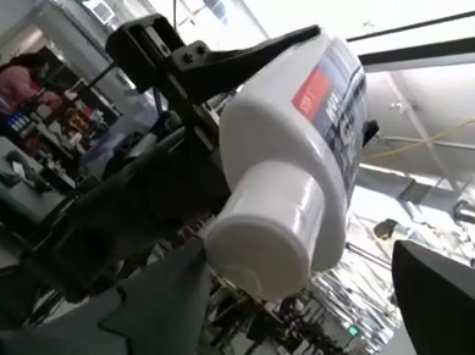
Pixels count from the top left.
In the gripper's frame, the white bottle @ (x=296, y=175) sits relative to its pointing line, up or down, at 0.02 m up.
Along the camera's viewing axis, the white bottle @ (x=296, y=175) is 0.11 m out.
